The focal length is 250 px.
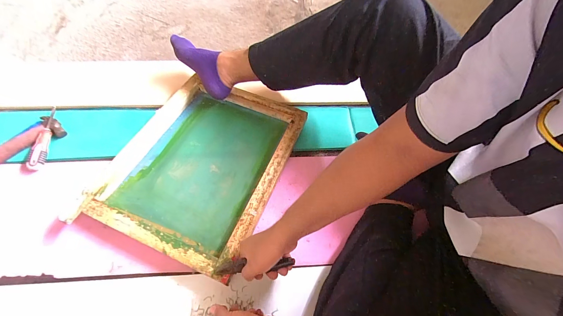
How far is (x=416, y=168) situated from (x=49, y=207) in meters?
0.728

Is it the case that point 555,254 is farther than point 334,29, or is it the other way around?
point 334,29

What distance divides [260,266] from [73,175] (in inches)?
19.86

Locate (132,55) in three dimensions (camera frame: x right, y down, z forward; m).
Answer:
(-0.493, -0.338, 0.835)

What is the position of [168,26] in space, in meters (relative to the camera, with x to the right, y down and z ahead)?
(-0.411, -0.476, 0.913)

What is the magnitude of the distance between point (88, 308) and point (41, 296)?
92mm

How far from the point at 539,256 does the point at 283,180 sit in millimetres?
449

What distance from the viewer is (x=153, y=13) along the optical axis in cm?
93.8

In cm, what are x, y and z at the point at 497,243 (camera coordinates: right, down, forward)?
(26.7, 10.6, 31.2)

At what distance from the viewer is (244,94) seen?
719 millimetres

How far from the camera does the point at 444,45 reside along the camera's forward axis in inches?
18.22

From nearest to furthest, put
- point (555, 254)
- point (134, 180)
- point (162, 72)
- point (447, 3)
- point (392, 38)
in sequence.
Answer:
point (555, 254), point (392, 38), point (134, 180), point (162, 72), point (447, 3)

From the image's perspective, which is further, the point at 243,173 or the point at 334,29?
the point at 243,173

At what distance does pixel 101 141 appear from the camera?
2.143 feet

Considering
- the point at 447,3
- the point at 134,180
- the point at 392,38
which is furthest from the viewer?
the point at 447,3

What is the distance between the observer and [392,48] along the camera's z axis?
1.603 ft

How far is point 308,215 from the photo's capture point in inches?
16.38

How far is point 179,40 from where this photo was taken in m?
0.708

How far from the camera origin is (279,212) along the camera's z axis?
23.28 inches

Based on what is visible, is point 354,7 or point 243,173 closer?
point 354,7

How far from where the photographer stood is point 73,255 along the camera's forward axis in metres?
0.508

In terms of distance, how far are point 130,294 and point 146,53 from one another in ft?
2.404

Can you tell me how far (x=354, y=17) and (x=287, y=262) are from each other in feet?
1.598
